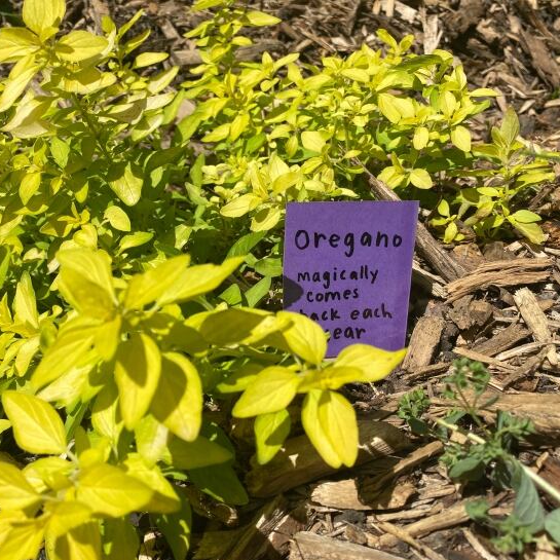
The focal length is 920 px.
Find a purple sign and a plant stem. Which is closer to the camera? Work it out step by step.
Purple sign: at (351, 268), depth ≈ 48.8 cm
Plant stem: at (532, 477), depth ≈ 38.9 cm
Comparison: 38.9 < 48.8
Answer: plant stem
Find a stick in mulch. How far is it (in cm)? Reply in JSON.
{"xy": [240, 552], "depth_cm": 44.5}
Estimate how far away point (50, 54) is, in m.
0.419
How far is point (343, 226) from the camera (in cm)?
47.5
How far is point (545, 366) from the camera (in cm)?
48.9
